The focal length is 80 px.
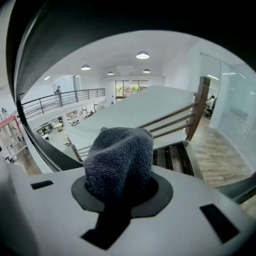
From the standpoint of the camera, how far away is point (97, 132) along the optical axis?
2137mm

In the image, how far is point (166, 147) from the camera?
1.501m

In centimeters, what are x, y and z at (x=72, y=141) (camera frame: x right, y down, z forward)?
(-252.0, 64.3, 296.7)

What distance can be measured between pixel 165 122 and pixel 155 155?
71.9cm

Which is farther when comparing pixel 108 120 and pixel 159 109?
pixel 108 120

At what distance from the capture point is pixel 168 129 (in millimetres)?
1442

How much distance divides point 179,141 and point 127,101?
1.340 meters

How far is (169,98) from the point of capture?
1217mm

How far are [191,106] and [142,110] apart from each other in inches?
36.69

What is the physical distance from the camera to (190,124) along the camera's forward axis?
1199mm

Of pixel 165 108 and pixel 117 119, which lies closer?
pixel 165 108

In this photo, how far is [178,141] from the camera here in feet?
4.563

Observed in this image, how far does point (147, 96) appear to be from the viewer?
1328 millimetres

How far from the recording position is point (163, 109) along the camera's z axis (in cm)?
133.4

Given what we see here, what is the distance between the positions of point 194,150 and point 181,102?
0.906 metres

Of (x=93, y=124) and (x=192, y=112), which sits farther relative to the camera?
(x=93, y=124)

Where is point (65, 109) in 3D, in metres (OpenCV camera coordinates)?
(-3.939, -1.167, 3.838)
